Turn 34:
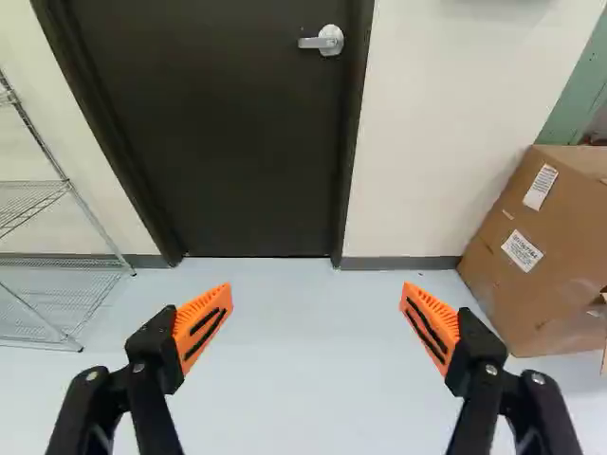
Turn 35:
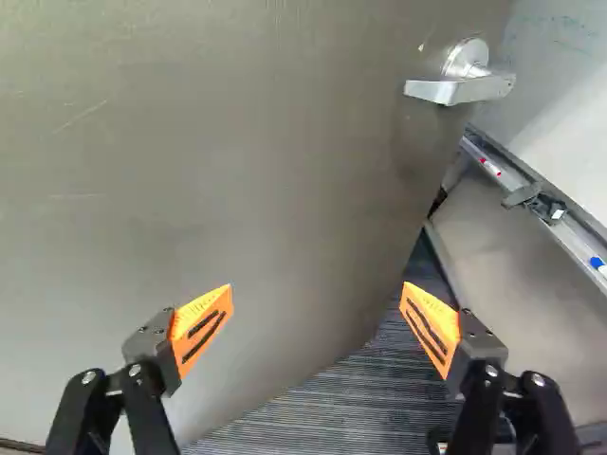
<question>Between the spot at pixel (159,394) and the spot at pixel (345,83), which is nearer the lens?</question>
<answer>spot at pixel (159,394)</answer>
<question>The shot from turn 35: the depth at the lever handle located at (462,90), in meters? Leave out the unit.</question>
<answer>0.27</answer>
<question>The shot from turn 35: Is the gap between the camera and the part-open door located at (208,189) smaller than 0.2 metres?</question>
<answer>no</answer>
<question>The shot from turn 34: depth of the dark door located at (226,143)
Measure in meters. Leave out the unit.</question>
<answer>0.91</answer>
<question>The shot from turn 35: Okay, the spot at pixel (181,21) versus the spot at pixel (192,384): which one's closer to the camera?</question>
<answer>spot at pixel (181,21)</answer>
